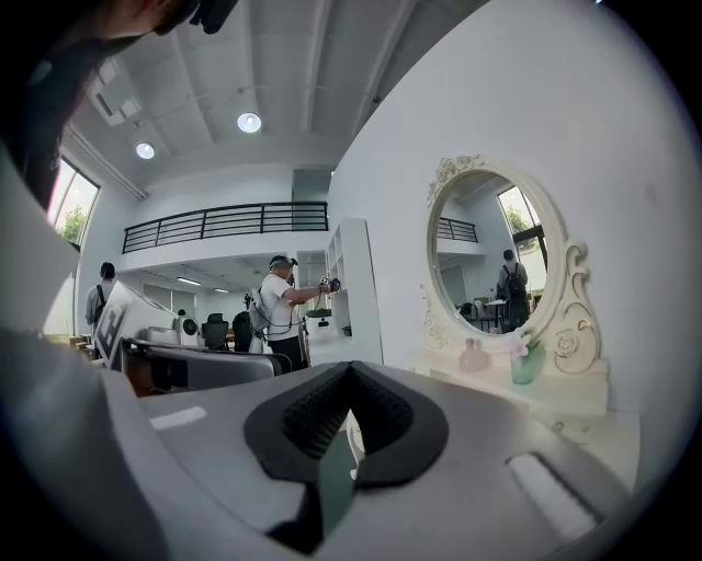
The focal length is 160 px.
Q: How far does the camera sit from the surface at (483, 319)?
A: Estimated at 0.484 meters.
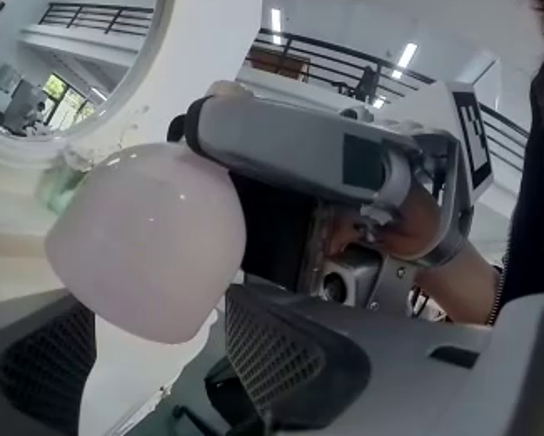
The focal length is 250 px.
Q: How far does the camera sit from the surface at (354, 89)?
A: Estimated at 3.235 meters.
